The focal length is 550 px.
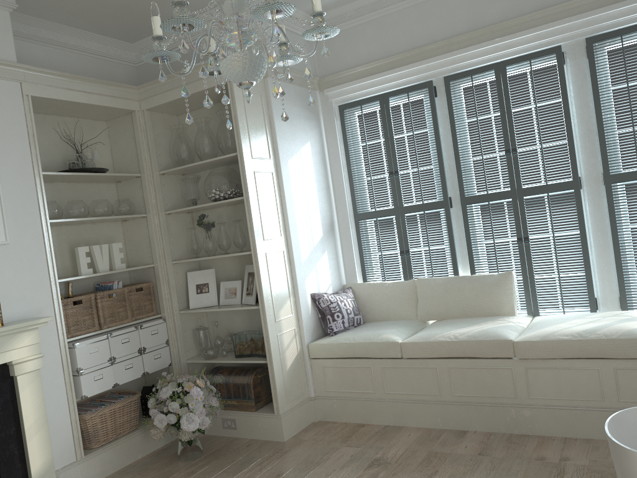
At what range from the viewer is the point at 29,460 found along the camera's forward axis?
127 inches

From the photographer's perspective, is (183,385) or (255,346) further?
(255,346)

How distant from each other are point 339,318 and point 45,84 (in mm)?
2723

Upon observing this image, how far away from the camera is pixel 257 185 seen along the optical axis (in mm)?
4061

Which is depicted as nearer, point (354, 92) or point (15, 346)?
point (15, 346)

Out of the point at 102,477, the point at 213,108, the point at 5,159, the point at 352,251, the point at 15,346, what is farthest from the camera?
the point at 352,251

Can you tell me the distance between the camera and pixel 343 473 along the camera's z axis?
3.34m

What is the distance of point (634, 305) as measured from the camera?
3.83m

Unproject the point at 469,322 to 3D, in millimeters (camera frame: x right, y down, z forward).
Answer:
(1120, 616, 4094)

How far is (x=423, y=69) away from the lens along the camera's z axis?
4.45 metres

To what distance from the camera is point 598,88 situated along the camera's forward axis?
3.81 meters

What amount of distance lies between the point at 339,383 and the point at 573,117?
2601 millimetres

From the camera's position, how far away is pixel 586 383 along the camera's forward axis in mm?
3327

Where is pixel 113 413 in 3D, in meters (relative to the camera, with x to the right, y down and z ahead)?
(-1.46, 1.25, 3.94)

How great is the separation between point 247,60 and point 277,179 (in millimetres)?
2584

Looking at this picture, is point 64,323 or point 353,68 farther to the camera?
point 353,68

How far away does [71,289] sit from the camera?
13.2ft

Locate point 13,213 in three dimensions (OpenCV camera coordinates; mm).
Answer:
(-1917, -162, 3467)

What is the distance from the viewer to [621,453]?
1.67m

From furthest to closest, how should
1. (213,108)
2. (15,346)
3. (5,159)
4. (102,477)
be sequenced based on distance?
(213,108), (102,477), (5,159), (15,346)

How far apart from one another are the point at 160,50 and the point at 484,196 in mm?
3090

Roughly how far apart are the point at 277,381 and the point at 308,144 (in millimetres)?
1974

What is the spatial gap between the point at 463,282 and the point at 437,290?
21cm
